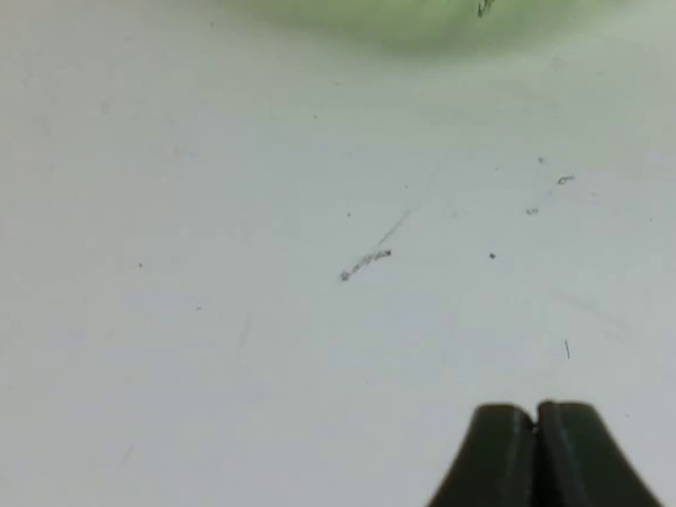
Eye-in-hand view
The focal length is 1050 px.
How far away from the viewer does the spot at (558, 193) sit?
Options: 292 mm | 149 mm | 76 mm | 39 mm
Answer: 292 mm
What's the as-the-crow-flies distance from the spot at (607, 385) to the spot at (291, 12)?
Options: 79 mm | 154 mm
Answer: 154 mm
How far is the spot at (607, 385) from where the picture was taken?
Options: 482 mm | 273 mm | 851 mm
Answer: 273 mm
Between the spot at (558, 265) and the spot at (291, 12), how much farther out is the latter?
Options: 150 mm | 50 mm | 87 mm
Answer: 50 mm
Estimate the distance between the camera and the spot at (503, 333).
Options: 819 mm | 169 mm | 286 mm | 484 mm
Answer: 286 mm
